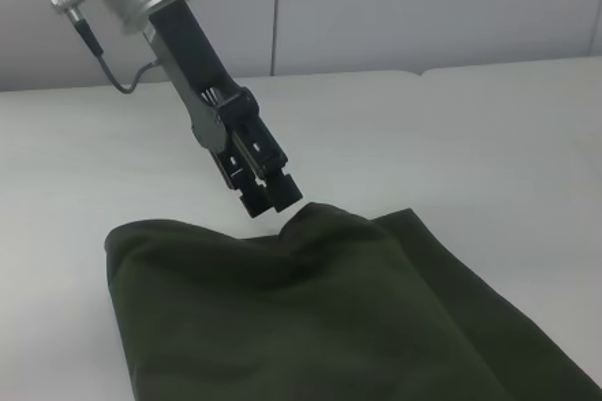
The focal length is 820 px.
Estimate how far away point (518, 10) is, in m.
0.954
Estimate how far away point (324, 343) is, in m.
0.481
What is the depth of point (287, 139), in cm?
75.8
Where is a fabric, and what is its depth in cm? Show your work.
Location: (328, 367)
Opposite edges: (127, 360), (569, 360)
Apparent size = 569 - 127 = 442 px
Real size ~ 25.1 cm
Distance from the camera = focal length * real size / apparent size = 820 * 25.1 / 442 = 46.6 cm
